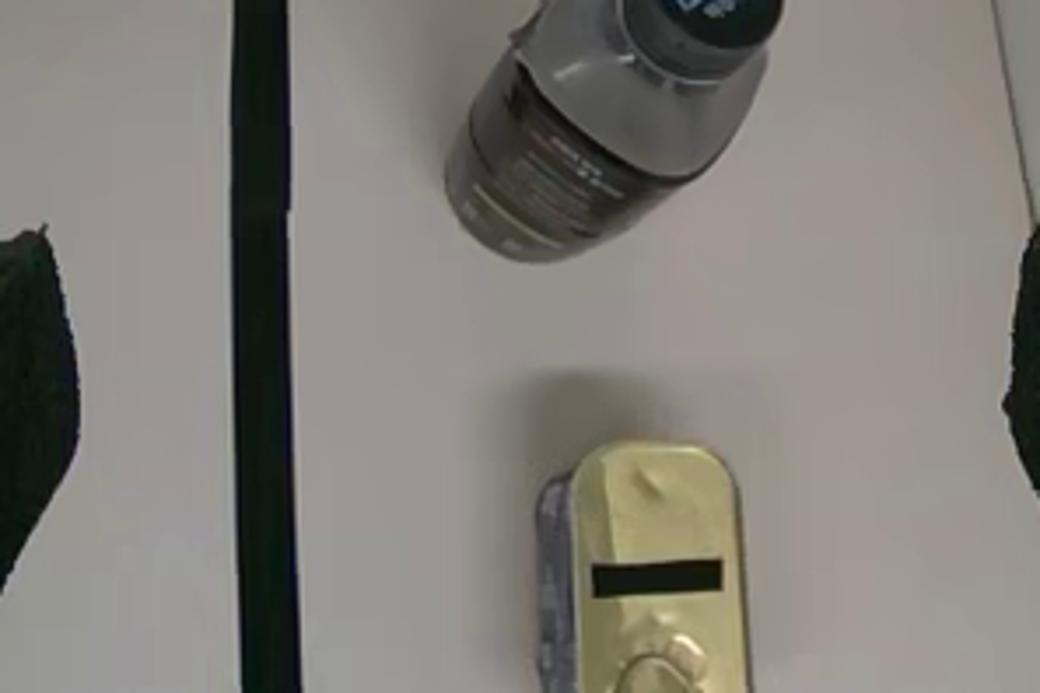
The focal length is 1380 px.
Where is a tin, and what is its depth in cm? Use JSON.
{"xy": [649, 621], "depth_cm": 41.6}
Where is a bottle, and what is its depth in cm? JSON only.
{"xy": [572, 131], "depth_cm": 38.2}
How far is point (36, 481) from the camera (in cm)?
10.9
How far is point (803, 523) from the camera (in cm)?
49.3
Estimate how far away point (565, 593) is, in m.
0.419
